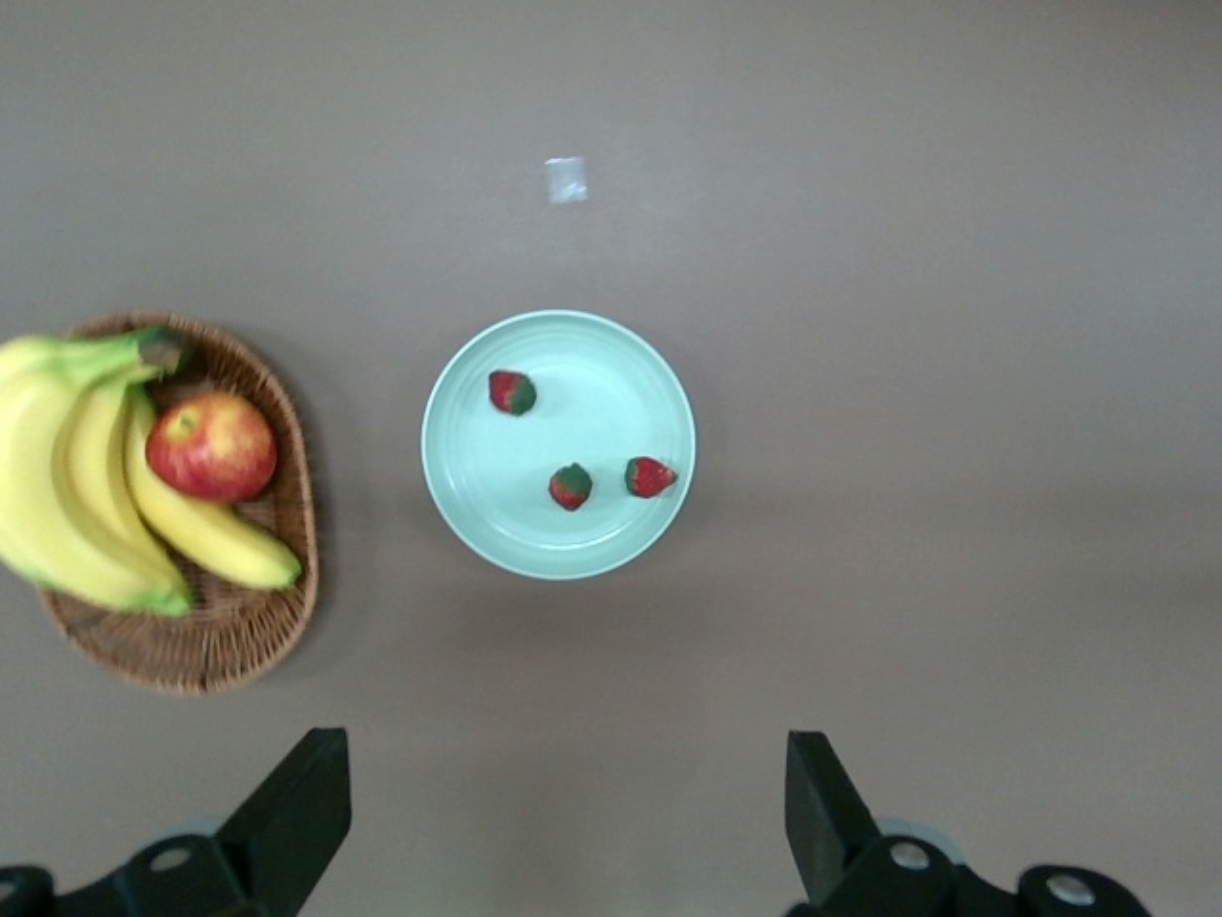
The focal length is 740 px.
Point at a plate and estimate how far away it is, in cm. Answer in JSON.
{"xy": [611, 373], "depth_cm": 55.0}
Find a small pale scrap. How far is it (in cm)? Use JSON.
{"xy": [564, 182], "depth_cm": 52.8}
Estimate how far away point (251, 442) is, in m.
0.494
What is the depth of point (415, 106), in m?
0.514
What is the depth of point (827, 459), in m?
0.572
